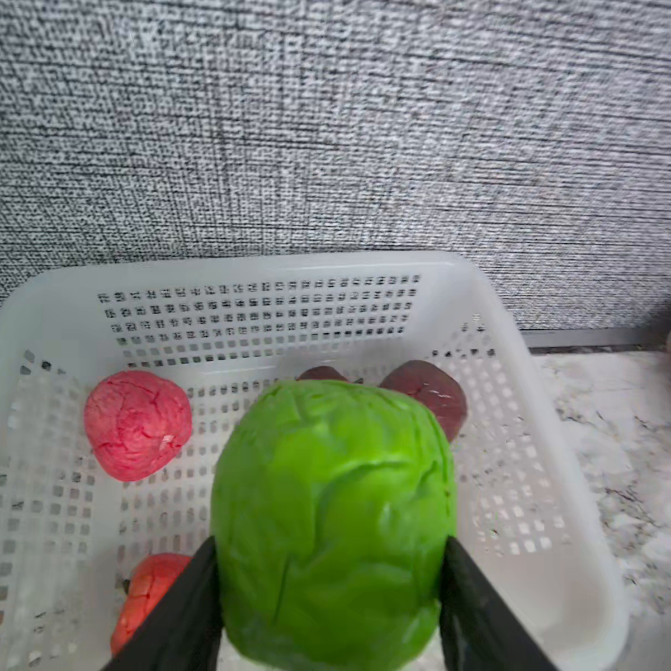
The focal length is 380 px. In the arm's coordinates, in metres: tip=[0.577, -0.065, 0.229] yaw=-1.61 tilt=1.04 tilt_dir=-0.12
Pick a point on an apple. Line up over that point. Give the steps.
Apple: at (332, 524)
Spot straight below the gripper: (324, 553)
Gap right in the image ≈ -0.002 m
Gap up in the image ≈ 0.003 m
Image right, in the arm's axes = (cos(yaw), sin(yaw)) = (cos(-1.61), sin(-1.61)) = (-0.039, -0.999)
Image up, in the arm's axes = (-sin(yaw), cos(yaw)) = (0.999, -0.039)
Move = gap right × image right + gap up × image up = -0.002 × (-0.039, -0.999) + 0.003 × (0.999, -0.039) = (0.003, 0.002) m
New position = tip + move = (0.577, -0.065) + (0.003, 0.002) = (0.580, -0.063) m
Distance to move = √(0.003² + 0.002²) = 0.004 m
Lined up already (within 0.02 m)? 0.004 < 0.02, so yes
